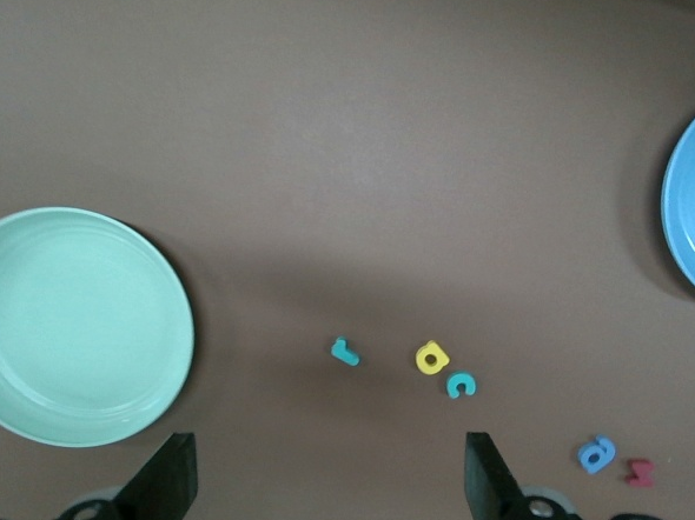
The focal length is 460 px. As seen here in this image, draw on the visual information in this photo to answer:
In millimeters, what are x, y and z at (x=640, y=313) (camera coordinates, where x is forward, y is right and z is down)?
(392, 259, 47)

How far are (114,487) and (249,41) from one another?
15.85 inches

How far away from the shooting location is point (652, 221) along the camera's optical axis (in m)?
0.382

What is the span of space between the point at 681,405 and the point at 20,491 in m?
0.604

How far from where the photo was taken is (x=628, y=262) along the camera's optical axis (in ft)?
1.267

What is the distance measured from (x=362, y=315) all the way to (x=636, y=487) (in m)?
0.308

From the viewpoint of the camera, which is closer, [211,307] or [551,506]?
[551,506]

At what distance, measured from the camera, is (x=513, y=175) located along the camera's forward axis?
1.238ft

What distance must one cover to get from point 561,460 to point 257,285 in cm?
31.9

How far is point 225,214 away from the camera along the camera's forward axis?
15.03 inches

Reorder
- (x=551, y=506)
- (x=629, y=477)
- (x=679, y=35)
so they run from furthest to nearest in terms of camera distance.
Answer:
(x=629, y=477) → (x=679, y=35) → (x=551, y=506)

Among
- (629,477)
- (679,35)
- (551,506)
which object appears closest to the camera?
(551,506)

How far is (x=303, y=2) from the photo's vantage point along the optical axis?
1.188ft

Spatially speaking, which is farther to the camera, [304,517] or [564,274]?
[304,517]

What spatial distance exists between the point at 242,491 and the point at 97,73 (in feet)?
1.232

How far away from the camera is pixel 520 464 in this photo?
0.409 m

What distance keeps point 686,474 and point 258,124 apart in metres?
0.500

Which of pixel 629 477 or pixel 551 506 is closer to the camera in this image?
pixel 551 506

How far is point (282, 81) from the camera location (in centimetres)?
36.9

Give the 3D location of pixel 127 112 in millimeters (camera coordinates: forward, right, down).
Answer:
(372, -176, -119)

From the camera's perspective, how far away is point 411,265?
0.386 m

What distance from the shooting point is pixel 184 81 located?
1.212 feet

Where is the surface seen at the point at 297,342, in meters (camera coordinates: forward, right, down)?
(0.394, -0.043, 0.072)
